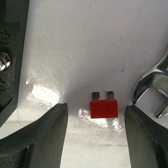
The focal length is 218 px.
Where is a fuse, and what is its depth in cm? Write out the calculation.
Location: (104, 107)
Opposite edges: (89, 105), (117, 105)
Span in pixels = 117 - 89 = 28 px
Real span ~ 1.9 cm
Depth = focal length * real span / span in pixels = 218 * 1.9 / 28 = 14.8 cm
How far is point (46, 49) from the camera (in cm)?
14.0
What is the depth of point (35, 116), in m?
0.156
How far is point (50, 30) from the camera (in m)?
0.136
